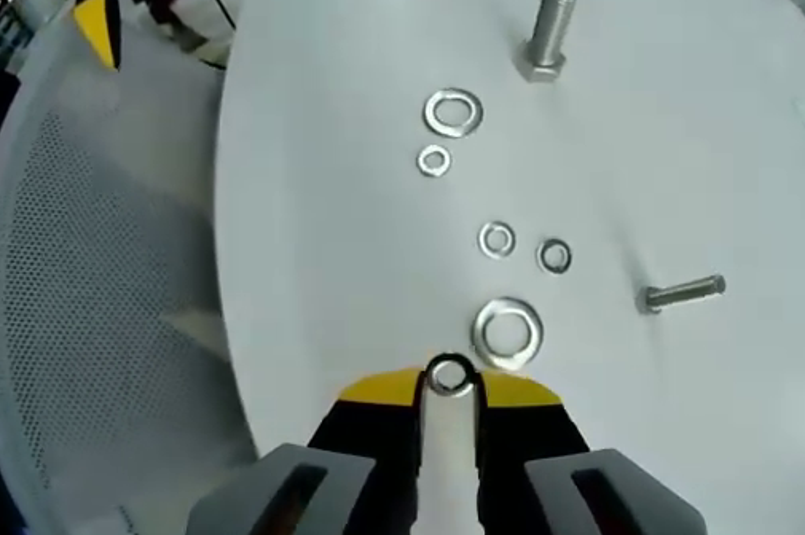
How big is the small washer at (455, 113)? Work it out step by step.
Real size ~ 3.4 cm
Edge pixels: (424, 113), (482, 113)
Apparent size = 482 - 424 = 58 px
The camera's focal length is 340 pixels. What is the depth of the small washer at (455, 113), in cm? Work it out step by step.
Distance = focal length * real size / apparent size = 340 * 3.4 / 58 = 19.9 cm
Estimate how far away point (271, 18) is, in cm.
23.7
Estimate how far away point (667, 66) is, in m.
0.202
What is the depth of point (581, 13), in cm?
22.1
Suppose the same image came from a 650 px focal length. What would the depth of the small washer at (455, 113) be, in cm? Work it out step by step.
Distance = focal length * real size / apparent size = 650 * 3.4 / 58 = 38.1 cm
